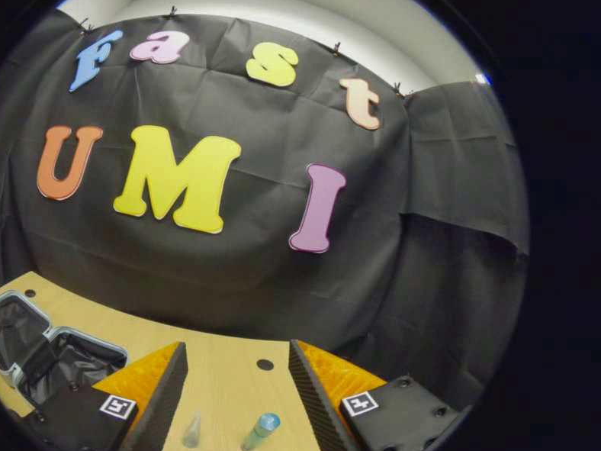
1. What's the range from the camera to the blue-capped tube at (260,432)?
268mm.
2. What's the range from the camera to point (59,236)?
513mm.
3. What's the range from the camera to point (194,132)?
688mm.
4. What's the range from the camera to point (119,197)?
611mm.
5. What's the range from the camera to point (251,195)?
779mm.
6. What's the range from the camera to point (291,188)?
815mm.
